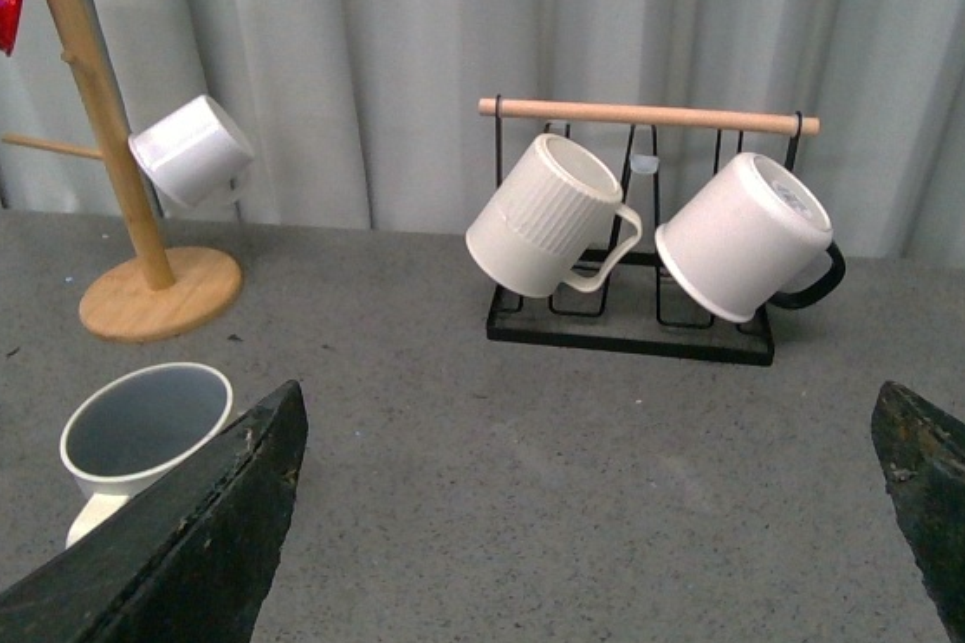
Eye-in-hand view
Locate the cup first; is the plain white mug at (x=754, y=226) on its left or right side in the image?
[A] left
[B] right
B

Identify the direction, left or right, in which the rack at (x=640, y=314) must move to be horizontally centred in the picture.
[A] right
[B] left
B

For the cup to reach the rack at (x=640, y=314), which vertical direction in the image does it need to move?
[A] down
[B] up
A

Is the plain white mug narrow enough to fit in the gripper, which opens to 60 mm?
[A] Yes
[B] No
B

